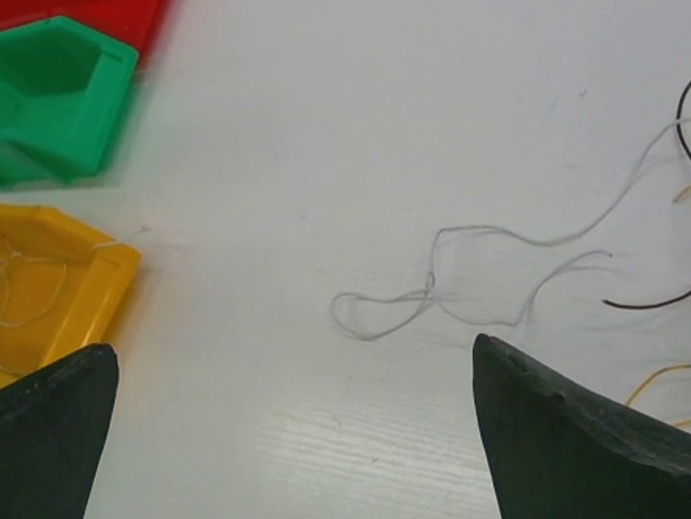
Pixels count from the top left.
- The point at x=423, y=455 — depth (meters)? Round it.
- The point at x=423, y=455 sits about 0.32m away.
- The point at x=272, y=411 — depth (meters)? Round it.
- The point at x=272, y=411 sits about 0.37m away.
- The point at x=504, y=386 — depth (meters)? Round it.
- The point at x=504, y=386 sits about 0.13m away.
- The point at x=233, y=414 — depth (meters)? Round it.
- The point at x=233, y=414 sits about 0.38m away.
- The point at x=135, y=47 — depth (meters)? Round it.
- The point at x=135, y=47 sits about 0.53m away.
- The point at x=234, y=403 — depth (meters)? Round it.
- The point at x=234, y=403 sits about 0.38m away.
